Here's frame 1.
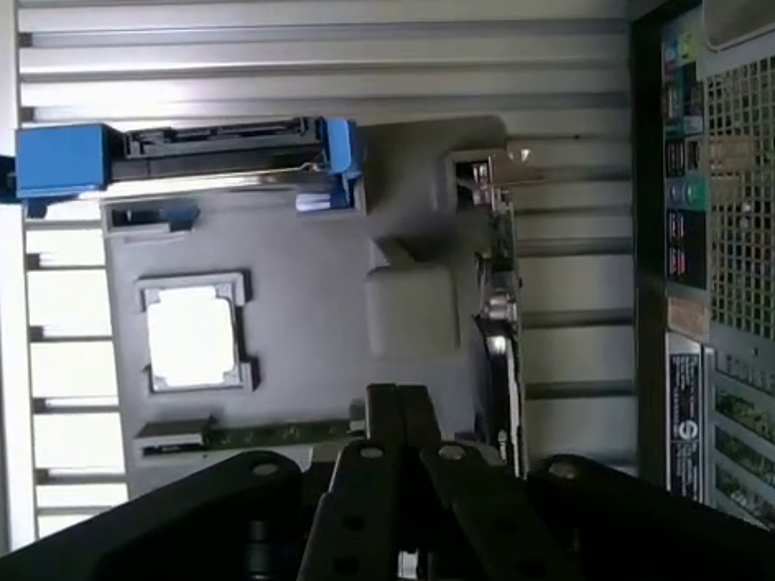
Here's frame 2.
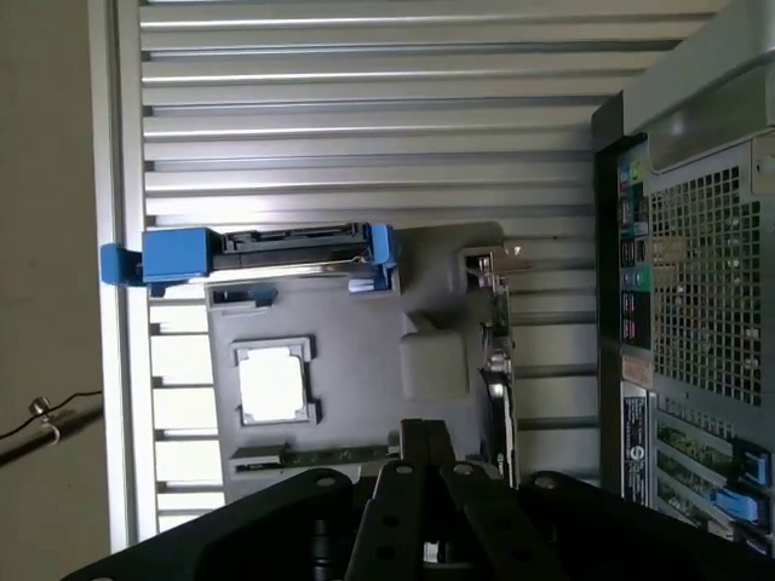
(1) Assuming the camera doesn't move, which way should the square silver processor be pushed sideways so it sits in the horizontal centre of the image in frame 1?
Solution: right
